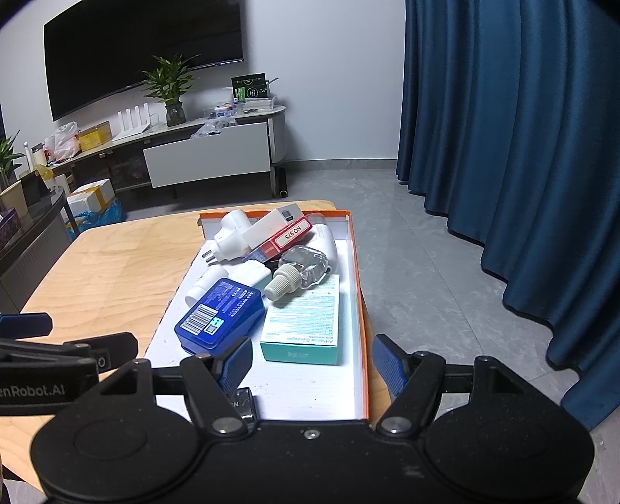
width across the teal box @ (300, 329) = 6.8 centimeters
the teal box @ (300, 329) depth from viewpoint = 25.7 centimeters
